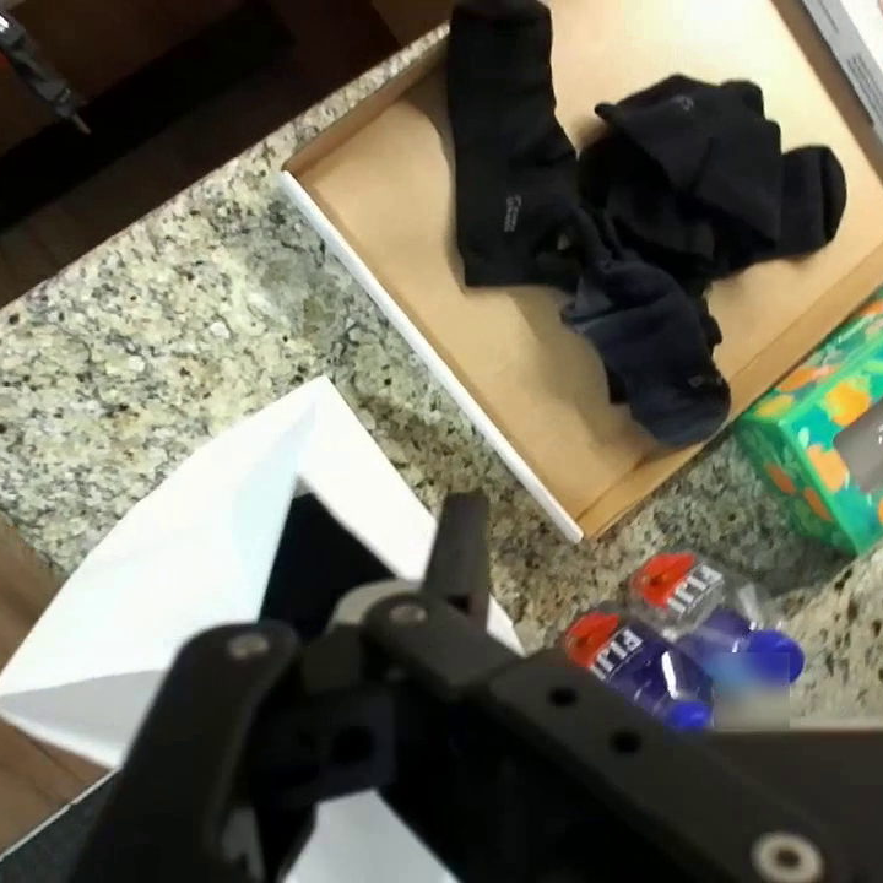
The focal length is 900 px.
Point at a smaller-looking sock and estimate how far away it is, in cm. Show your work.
Position in the image: (633, 314)
Opposite edges: (580, 237), (714, 432)
Apparent size = √((714 - 580)² + (432 - 237)²) = 237 px
True size ≈ 16.7 cm
Distance = focal length · true size / apparent size = 900 · 16.7 / 237 = 63.4 cm
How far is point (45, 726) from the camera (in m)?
0.282
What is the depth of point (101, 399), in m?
0.581
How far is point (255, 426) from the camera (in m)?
0.536
